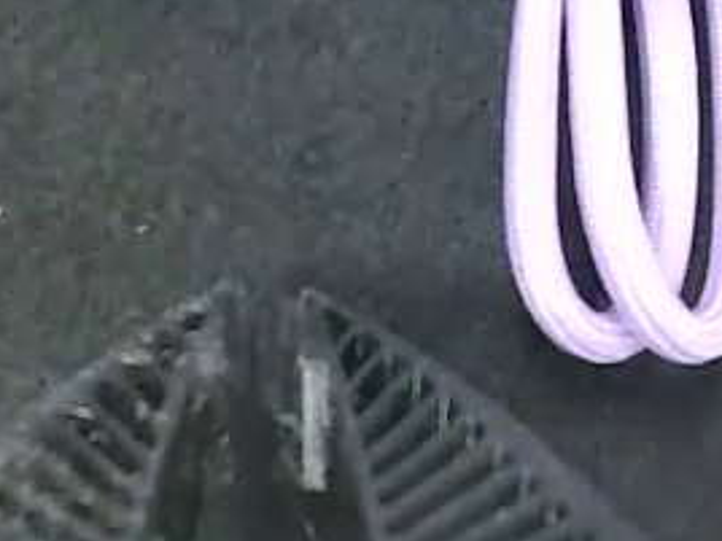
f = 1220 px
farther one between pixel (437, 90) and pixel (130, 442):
pixel (437, 90)
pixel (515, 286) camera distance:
157 mm
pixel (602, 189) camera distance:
144 mm
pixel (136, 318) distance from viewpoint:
149 mm
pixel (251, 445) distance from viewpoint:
141 mm
